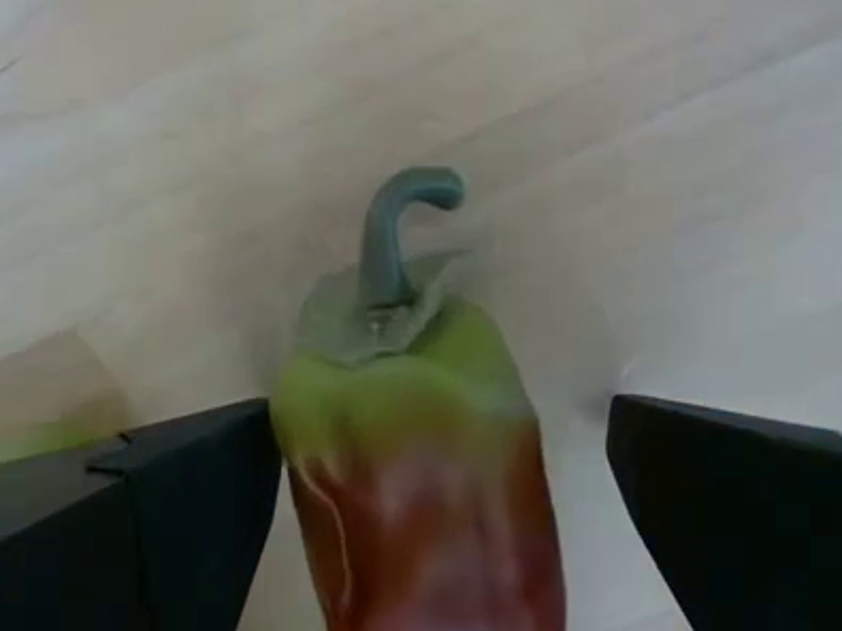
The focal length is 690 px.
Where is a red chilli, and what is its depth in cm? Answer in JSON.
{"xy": [421, 508], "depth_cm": 8.1}
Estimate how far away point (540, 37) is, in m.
0.093
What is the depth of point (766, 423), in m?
0.081
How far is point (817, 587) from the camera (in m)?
0.066
